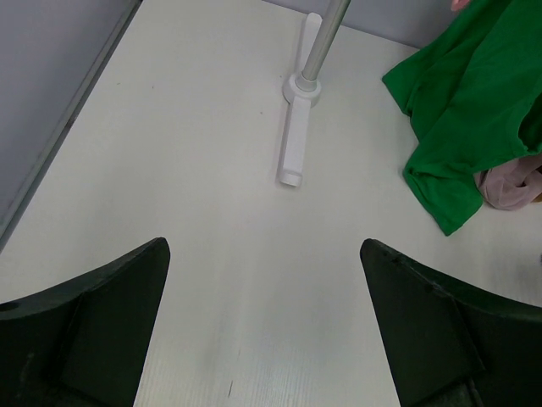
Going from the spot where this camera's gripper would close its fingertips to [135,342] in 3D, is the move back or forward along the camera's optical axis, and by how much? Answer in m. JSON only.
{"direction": "back", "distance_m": 0.036}

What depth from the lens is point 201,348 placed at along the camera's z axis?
0.37 metres

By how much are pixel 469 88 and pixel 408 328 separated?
1.657ft

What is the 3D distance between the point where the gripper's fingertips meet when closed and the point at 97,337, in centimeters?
7.8

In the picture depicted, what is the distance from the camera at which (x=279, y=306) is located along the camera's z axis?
15.92 inches

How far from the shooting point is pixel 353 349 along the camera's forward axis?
0.40m

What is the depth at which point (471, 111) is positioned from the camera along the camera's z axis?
0.48m

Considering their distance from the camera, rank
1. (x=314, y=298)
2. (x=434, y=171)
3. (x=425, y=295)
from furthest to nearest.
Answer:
(x=434, y=171) → (x=314, y=298) → (x=425, y=295)

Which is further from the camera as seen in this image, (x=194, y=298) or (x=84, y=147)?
(x=84, y=147)

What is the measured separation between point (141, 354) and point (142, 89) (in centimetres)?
47.1

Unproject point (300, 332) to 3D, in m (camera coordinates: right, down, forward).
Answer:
(0.034, 0.152, 0.396)

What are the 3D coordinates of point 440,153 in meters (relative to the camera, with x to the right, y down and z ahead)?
(0.268, -0.084, 0.521)

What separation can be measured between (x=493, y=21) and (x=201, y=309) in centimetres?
59.1

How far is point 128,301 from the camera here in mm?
107

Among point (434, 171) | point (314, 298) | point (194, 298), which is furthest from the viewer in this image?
point (434, 171)

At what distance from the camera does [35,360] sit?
0.07 m

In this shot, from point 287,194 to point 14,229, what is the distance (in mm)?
340

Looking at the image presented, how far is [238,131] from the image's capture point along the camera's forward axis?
0.50m

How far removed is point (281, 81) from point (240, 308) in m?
0.38

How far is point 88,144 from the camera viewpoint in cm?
44.5

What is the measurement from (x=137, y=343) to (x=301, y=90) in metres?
0.48

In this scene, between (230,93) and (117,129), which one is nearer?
(117,129)

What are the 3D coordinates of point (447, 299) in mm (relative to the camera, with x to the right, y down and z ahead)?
(44, 23, 82)

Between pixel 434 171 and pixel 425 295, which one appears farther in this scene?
pixel 434 171

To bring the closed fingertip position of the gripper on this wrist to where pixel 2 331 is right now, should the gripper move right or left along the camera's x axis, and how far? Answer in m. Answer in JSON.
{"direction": "left", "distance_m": 0.045}

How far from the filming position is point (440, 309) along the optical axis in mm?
84

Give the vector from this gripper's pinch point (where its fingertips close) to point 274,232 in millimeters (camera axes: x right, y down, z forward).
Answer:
(5, 16, 294)
